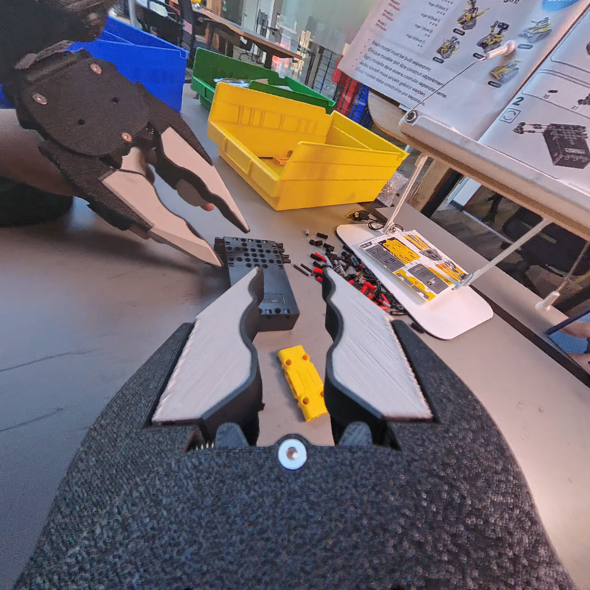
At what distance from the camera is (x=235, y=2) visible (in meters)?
4.98

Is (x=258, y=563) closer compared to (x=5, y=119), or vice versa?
(x=258, y=563)

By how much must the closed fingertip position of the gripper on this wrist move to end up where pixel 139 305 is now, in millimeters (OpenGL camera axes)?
(-126, -23, -48)

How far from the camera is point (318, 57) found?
14.797 ft

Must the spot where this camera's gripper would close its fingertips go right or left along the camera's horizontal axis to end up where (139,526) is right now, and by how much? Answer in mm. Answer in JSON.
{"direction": "left", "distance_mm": 26}

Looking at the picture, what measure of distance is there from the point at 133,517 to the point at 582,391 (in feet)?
1.53

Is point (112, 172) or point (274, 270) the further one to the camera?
point (274, 270)

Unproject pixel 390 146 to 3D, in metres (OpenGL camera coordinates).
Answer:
(0.183, 0.285, -0.475)

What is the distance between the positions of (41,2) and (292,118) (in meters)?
0.47

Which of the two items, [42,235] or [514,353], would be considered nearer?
[42,235]

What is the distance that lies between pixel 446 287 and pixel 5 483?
1.403 feet

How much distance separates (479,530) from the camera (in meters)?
0.04

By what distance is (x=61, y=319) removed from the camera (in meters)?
0.17

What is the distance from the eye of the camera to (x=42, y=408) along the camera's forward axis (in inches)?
5.48

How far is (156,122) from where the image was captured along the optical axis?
19.5cm

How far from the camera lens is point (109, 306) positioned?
0.630 ft

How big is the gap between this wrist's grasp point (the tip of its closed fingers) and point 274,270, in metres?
0.09

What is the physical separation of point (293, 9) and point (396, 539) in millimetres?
6879

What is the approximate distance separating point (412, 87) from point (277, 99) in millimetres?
279

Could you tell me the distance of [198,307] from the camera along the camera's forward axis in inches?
8.52

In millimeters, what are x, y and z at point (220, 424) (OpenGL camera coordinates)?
(-19, -34, -64)

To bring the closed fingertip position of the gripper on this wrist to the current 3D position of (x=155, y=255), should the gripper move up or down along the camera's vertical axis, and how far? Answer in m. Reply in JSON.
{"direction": "up", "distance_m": 0.024}

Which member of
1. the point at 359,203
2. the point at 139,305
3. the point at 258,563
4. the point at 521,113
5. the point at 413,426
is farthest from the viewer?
the point at 359,203

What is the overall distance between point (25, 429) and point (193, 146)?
221 millimetres

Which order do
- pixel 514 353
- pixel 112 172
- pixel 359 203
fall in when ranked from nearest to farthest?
pixel 112 172, pixel 514 353, pixel 359 203

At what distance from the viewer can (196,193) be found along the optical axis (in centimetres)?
23.7

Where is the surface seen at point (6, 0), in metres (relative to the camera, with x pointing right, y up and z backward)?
(-0.120, 0.123, -0.103)
